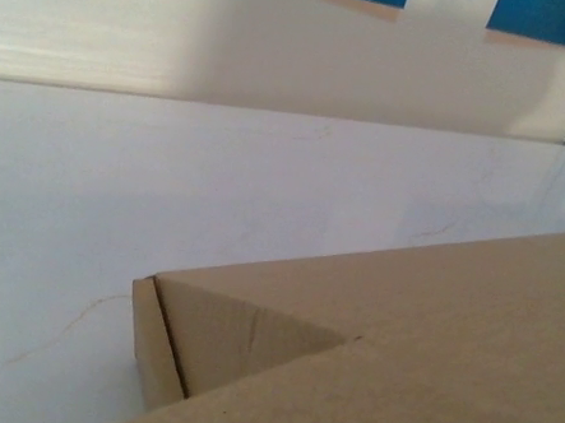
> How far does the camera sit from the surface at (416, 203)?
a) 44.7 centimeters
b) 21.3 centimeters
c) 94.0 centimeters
a
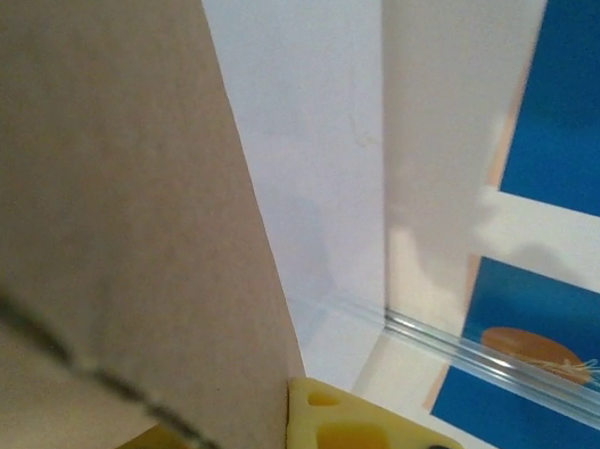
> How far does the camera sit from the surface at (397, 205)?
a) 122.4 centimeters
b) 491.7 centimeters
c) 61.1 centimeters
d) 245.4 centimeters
c
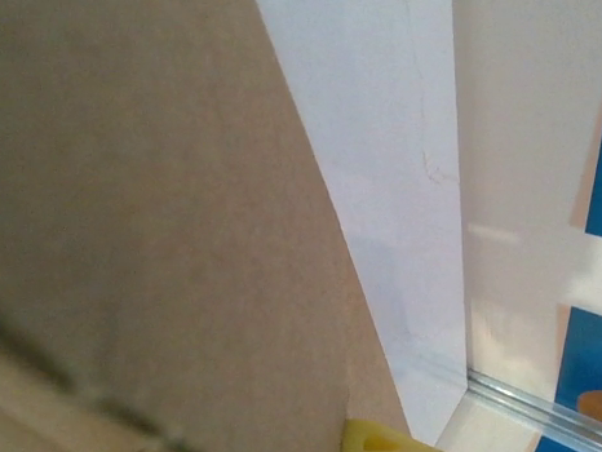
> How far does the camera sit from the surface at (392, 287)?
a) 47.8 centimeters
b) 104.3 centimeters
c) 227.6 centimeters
a
